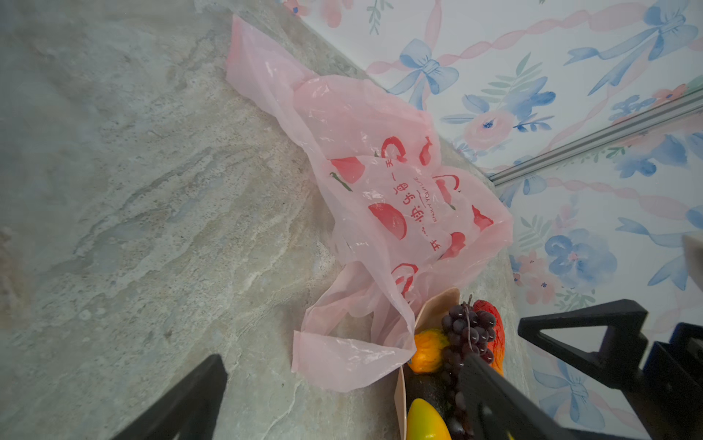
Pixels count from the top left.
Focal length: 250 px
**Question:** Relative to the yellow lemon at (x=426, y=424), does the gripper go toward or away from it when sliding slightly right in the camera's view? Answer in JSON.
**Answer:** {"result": "toward"}

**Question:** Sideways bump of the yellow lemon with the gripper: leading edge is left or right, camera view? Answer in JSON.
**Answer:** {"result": "right"}

